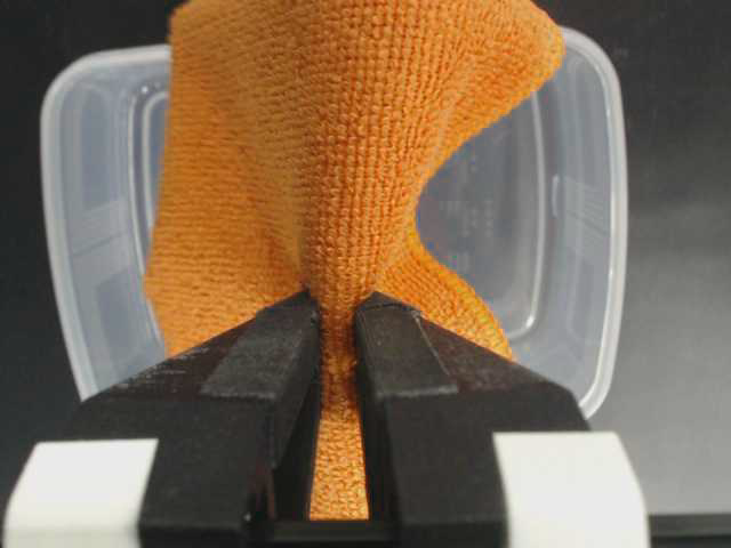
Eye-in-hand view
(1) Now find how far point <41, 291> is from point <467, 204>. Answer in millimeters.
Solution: The direct distance between point <467, 204> and point <41, 291> works out to 201 millimetres.
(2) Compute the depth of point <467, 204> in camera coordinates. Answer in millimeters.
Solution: The range from the camera to point <467, 204> is 316 millimetres.
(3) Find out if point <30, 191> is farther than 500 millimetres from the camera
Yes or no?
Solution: No
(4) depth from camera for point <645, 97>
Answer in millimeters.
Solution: The distance from the camera to point <645, 97> is 306 millimetres.
